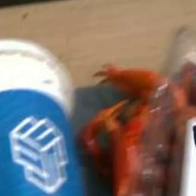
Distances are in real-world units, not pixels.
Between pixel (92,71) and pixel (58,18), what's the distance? ~83mm
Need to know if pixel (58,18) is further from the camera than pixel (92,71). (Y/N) Y
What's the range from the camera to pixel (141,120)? ~206mm
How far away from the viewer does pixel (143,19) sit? ~375mm
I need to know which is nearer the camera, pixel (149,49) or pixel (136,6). Pixel (149,49)
